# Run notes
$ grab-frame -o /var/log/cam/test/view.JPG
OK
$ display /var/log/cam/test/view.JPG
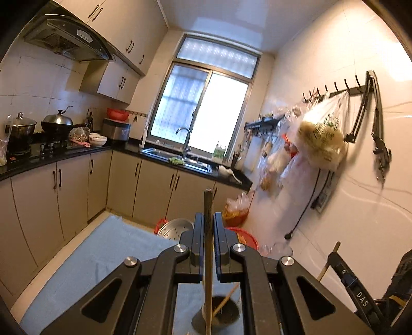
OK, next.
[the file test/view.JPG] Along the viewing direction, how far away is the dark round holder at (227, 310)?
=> 25.3 centimetres
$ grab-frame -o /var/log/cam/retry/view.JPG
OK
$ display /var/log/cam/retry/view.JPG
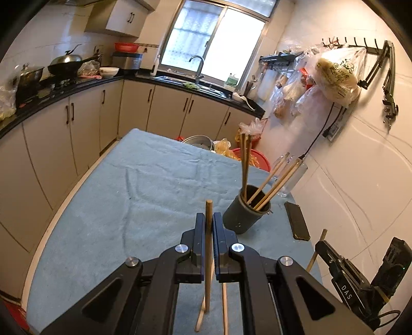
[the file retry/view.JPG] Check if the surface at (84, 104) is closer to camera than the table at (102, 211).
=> no
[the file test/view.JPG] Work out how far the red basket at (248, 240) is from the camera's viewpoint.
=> 91.3 centimetres
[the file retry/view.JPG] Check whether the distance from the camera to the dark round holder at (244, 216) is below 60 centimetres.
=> yes
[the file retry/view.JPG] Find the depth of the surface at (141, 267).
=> 6.1 centimetres
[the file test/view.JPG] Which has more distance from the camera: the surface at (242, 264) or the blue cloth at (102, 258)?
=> the blue cloth at (102, 258)
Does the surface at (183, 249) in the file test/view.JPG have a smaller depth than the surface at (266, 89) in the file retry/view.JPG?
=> yes
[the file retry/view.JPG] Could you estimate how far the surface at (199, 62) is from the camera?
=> 161.1 centimetres
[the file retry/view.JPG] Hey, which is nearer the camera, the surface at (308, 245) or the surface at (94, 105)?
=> the surface at (308, 245)
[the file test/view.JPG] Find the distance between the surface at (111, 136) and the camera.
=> 130.1 centimetres
